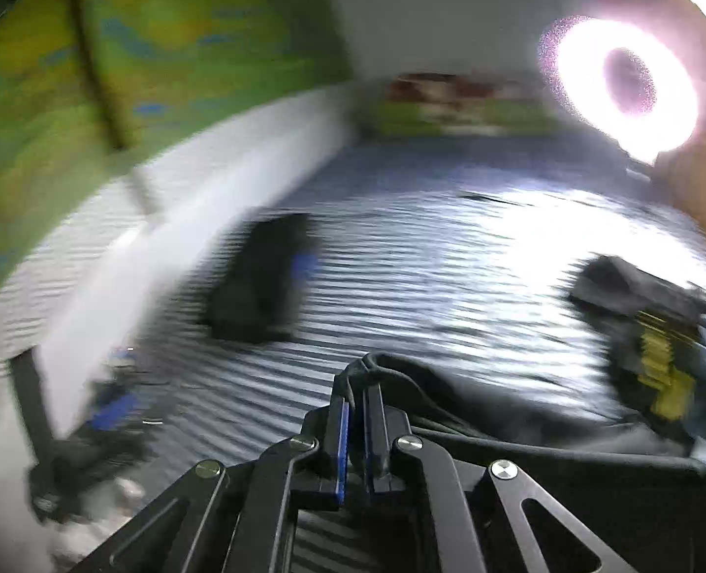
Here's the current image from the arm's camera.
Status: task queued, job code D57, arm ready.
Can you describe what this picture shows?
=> A black two-jawed gripper pinches dark cloth over a striped grey cover, with other dark items lying around, a bright ring-shaped light at the upper right and a green patterned area at the upper left.
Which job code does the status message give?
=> The job code is D57.
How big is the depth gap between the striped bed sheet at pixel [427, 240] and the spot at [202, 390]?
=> About 14.3 centimetres.
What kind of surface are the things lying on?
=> They are on a striped grey cloth that looks like a bed cover.
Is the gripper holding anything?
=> Yes, it is pinching a piece of dark fabric.
